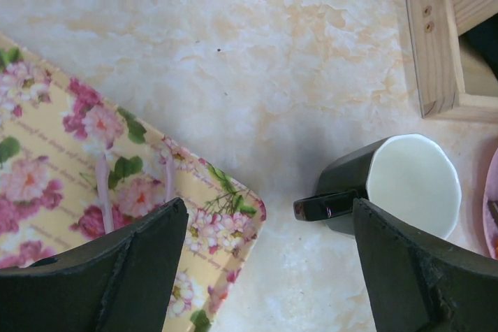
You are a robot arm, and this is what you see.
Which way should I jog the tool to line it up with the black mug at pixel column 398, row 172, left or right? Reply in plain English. From what I can see, right.
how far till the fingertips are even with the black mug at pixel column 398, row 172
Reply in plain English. Around 6.1 cm forward.
